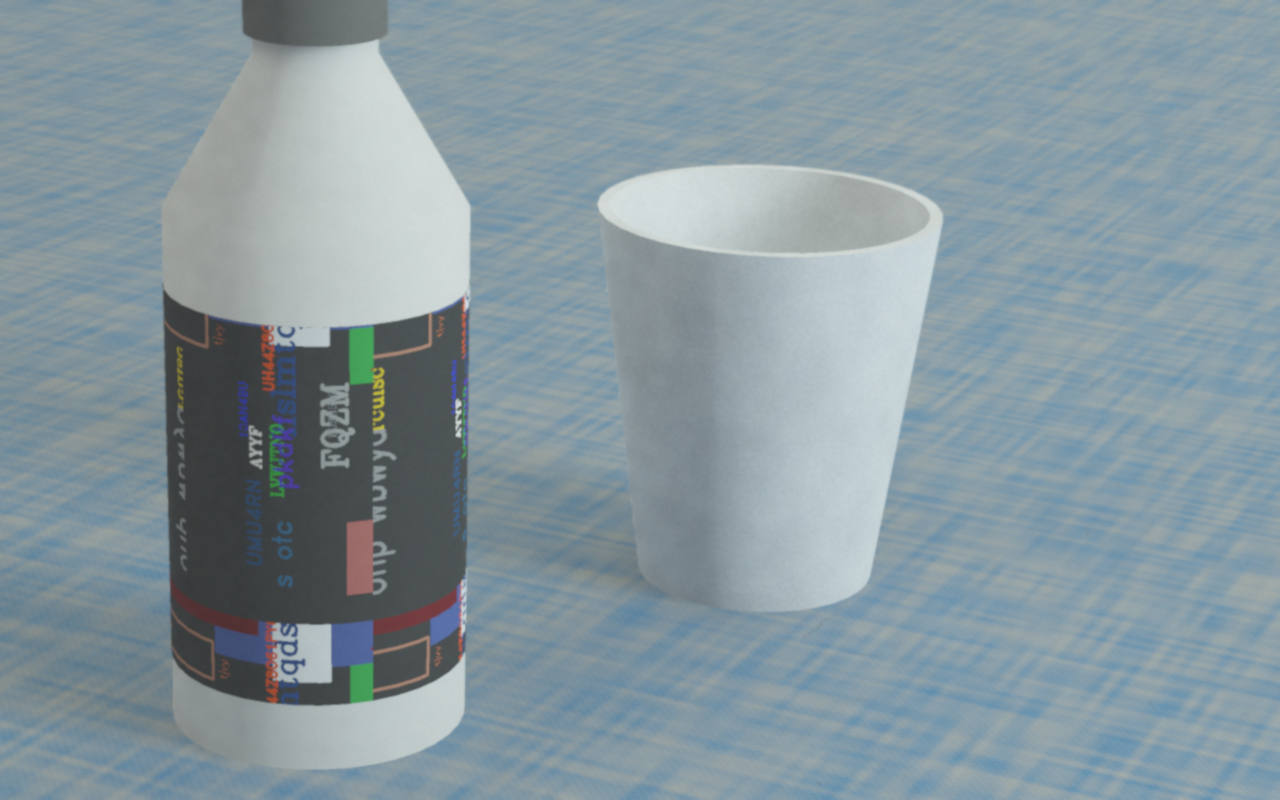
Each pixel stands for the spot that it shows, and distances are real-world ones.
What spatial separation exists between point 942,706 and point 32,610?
21.8cm

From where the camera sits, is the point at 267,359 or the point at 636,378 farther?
the point at 636,378

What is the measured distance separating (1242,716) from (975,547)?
0.111m

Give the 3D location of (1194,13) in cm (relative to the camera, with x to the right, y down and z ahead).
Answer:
(26.6, -18.6, 144.0)

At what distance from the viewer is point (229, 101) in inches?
24.36

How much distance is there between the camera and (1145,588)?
0.750 m

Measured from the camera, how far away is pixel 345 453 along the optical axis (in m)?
0.618

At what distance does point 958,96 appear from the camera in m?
1.259

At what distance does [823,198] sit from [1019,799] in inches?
7.37

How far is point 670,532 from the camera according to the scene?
72.9 centimetres

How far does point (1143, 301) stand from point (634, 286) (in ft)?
1.060

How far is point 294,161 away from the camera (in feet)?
1.988

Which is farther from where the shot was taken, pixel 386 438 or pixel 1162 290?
pixel 1162 290

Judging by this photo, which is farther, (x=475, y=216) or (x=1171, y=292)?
(x=475, y=216)

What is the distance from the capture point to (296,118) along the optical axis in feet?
1.994

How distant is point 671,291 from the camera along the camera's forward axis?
2.294ft

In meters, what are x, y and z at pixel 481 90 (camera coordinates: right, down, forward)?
(-0.066, -0.128, 1.244)
